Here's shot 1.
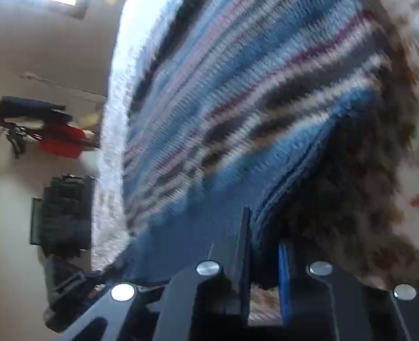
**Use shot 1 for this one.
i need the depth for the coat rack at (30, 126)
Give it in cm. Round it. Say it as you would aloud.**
One hundred ninety-eight centimetres.

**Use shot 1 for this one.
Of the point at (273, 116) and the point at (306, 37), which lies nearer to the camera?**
The point at (306, 37).

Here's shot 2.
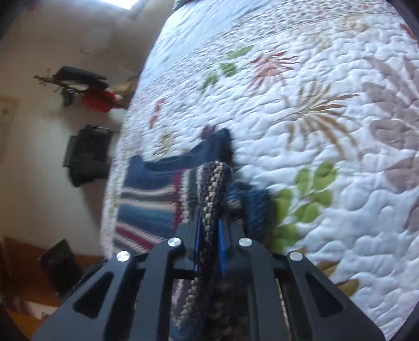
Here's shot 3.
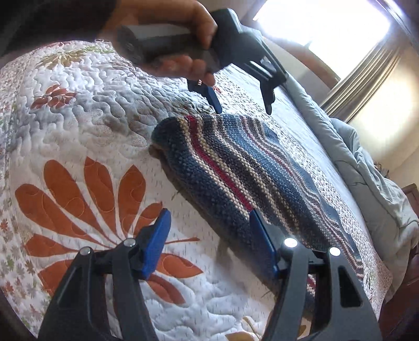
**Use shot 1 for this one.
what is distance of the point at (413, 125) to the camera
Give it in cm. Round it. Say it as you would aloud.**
Eleven centimetres.

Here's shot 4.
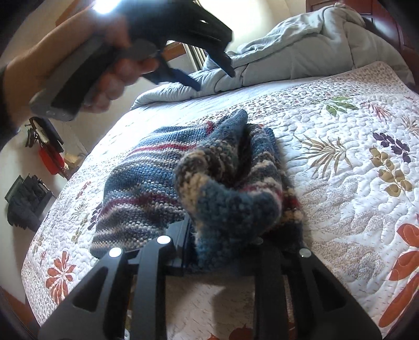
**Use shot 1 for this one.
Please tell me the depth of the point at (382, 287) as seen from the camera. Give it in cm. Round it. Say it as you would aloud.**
Eleven centimetres.

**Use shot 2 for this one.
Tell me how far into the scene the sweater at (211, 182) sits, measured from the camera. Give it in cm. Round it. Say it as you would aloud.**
Thirteen centimetres.

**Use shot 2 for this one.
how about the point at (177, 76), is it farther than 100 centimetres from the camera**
No.

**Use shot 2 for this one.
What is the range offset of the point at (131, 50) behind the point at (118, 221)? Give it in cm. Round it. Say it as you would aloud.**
One hundred forty-eight centimetres.

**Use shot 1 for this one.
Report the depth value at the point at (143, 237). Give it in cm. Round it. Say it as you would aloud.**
Forty centimetres.

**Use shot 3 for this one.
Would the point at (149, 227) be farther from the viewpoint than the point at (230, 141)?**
No.

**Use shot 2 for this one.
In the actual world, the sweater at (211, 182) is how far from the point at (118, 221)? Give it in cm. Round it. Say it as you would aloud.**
Nineteen centimetres.

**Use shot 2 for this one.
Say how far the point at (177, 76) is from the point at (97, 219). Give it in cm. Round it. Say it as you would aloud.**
Two hundred four centimetres.

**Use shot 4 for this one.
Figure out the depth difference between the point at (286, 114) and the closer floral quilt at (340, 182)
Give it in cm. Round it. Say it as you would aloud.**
Sixteen centimetres.

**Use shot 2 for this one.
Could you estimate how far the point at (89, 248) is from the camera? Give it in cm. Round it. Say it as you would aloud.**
One hundred fifty-six centimetres.

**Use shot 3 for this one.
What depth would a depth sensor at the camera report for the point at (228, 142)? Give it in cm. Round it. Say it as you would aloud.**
Twenty centimetres.

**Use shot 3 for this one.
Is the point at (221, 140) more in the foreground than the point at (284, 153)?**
Yes.

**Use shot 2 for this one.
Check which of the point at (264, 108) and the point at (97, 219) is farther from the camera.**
The point at (97, 219).

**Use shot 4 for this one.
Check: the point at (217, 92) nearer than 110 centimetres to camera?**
Yes.

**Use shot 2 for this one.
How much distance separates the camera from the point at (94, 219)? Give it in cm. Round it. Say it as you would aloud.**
One hundred sixty-six centimetres.

